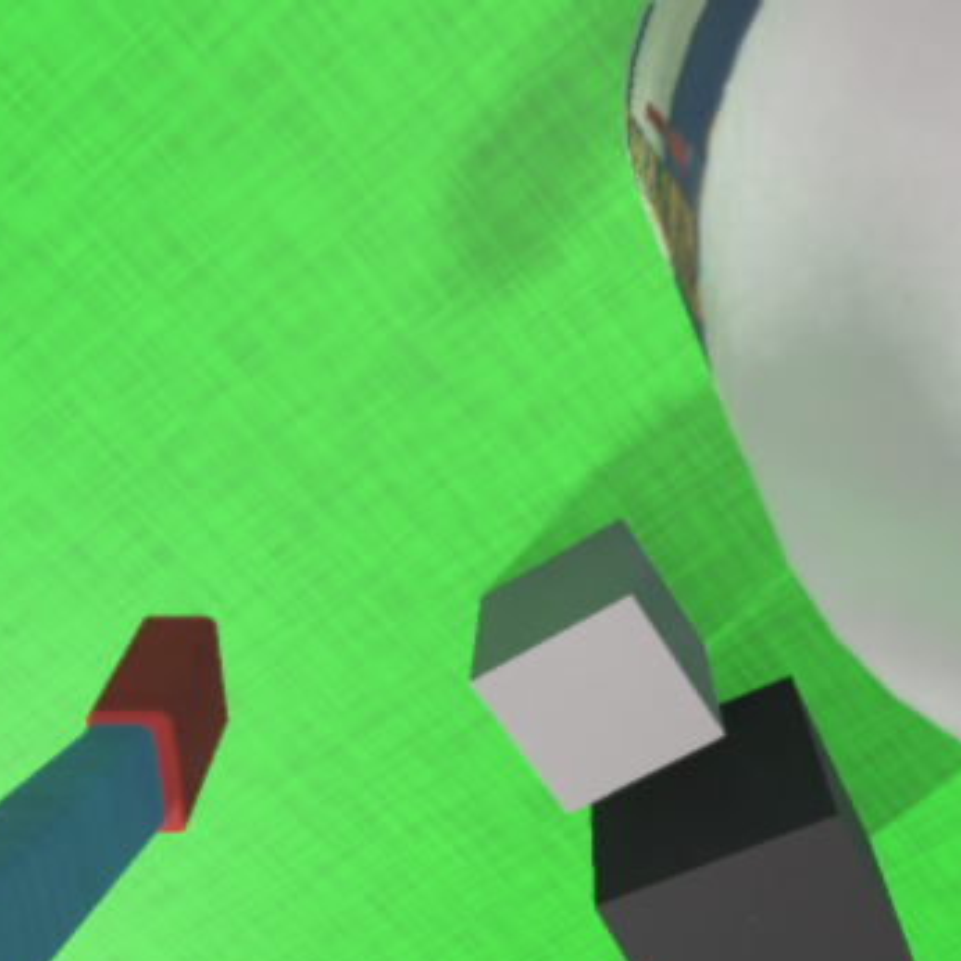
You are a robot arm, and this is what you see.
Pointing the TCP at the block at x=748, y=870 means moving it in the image down.
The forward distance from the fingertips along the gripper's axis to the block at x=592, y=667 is 1.5 centimeters.
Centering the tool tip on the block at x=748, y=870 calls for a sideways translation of 2.4 centimeters right.
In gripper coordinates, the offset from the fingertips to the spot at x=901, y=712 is 5.9 centimeters right, 3.7 centimeters down and 4.3 centimeters forward.
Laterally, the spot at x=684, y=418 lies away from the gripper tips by 1.6 centimeters right.
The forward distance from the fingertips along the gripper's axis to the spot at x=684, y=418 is 4.6 centimeters.
